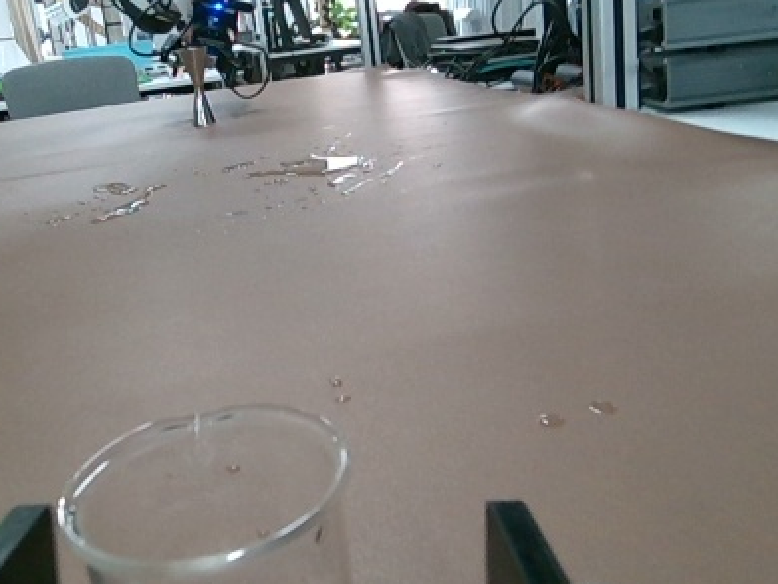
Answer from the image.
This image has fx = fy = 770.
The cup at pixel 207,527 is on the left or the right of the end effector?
My answer: left.
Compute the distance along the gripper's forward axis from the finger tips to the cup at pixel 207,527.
Around 3.8 cm to go.
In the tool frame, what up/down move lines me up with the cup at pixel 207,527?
Move the gripper 2.3 cm down.
